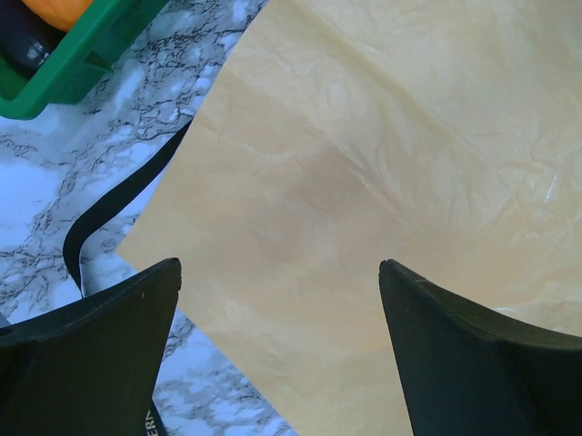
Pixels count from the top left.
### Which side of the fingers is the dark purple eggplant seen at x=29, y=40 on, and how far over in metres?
0.173m to the left

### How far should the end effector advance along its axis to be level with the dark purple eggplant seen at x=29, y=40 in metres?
about 0.167m

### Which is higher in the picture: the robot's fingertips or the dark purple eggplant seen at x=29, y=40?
the dark purple eggplant seen at x=29, y=40

